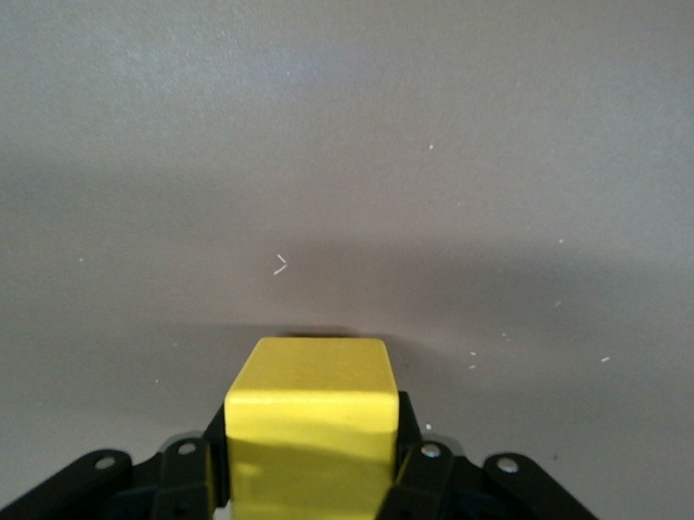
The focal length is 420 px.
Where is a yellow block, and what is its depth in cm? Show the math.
Pixel: (311, 401)
Edges: (227, 429), (396, 429)
Span in the image = 396 − 227 = 169 px
True span ≈ 4.8 cm
Distance = focal length × true span / span in the image = 420 × 4.8 / 169 = 11.9 cm
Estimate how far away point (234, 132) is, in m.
0.162
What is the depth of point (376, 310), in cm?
17.7
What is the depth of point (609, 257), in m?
0.171
